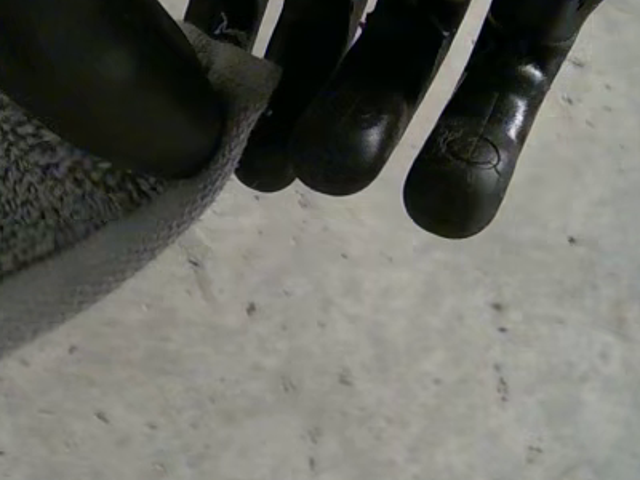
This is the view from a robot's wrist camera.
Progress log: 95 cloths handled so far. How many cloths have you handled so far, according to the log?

95 cloths

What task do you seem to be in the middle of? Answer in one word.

Grasping

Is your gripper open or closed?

Partly closed, with cloth at the thumb

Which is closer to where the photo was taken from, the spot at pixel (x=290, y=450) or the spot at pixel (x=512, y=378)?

The spot at pixel (x=290, y=450)

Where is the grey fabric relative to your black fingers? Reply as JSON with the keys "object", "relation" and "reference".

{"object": "grey fabric", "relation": "next to", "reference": "black fingers"}

